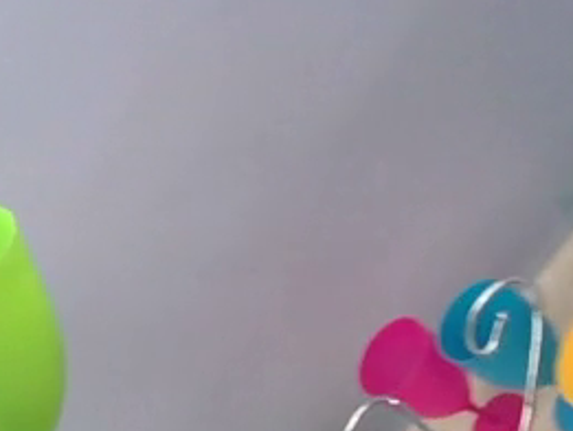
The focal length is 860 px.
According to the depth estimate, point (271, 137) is 88cm from the camera.
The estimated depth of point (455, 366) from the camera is 79cm.
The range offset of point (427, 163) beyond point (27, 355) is 61cm.
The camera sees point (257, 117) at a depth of 87cm.
